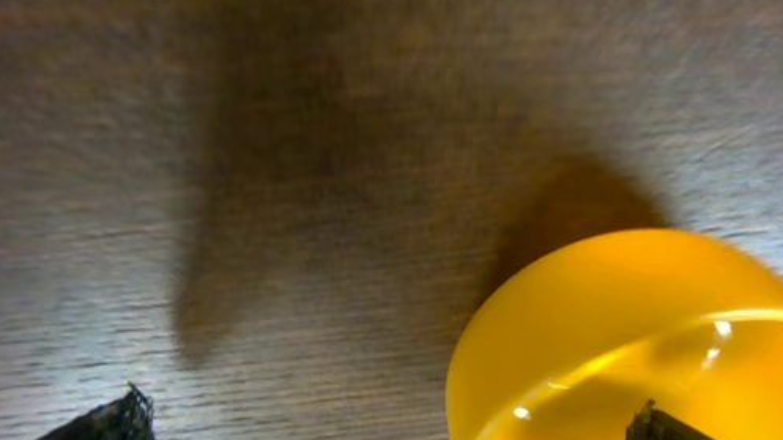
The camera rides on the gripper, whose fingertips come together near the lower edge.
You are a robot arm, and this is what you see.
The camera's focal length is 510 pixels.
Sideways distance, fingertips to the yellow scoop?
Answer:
Right by 3.7 centimetres
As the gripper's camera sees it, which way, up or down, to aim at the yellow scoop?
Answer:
Up
